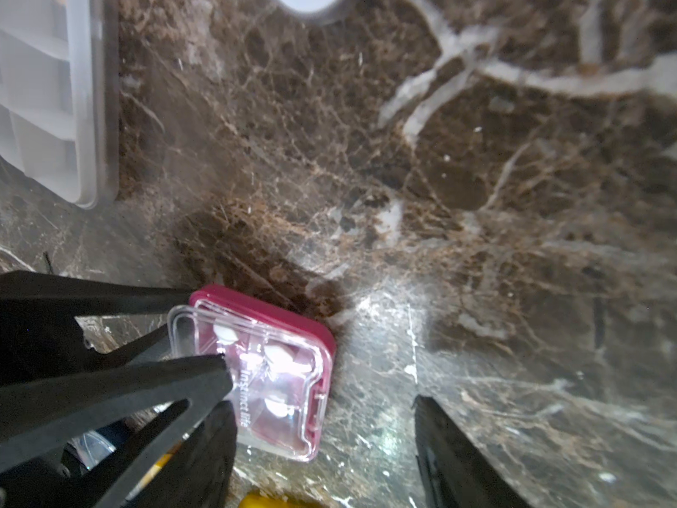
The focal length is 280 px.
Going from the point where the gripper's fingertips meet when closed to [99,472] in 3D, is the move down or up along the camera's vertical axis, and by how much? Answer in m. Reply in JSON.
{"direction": "down", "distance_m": 0.021}

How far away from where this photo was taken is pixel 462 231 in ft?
0.30

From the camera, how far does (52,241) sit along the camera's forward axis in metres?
0.17

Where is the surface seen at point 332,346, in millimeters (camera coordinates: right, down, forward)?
(-3, 33, 110)

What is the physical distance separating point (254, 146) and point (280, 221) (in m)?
0.03

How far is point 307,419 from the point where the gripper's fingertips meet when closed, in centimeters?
3.2

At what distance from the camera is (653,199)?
0.08 metres

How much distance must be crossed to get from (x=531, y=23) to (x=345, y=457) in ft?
0.58

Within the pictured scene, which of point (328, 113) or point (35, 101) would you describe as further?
point (35, 101)

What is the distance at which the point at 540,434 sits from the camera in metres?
0.11

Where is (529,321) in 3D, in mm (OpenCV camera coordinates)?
(62, 21, 96)

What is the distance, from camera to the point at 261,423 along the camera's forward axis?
0.424 ft

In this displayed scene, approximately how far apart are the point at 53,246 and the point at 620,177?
0.902ft

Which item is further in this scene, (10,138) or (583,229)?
(10,138)

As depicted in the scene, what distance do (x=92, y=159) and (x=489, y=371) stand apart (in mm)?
179

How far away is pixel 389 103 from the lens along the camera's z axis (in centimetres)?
8.7

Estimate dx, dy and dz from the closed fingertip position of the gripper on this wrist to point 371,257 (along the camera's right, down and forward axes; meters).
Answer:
(0.016, -0.049, 0.010)

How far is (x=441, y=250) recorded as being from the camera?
97 mm

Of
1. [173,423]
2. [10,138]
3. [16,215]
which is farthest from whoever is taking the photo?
[16,215]

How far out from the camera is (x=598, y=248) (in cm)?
8.3

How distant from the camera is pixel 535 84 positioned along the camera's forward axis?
0.246 feet

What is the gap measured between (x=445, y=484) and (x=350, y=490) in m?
0.10

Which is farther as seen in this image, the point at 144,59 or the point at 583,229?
the point at 144,59

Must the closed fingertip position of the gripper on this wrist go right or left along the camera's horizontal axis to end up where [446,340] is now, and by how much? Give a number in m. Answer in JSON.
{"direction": "right", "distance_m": 0.044}

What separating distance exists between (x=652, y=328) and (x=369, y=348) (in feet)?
0.28

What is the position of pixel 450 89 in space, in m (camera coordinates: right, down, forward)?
(0.031, -0.043, 0.081)

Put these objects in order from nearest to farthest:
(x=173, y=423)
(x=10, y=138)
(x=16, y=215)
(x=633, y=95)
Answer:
(x=633, y=95), (x=173, y=423), (x=10, y=138), (x=16, y=215)
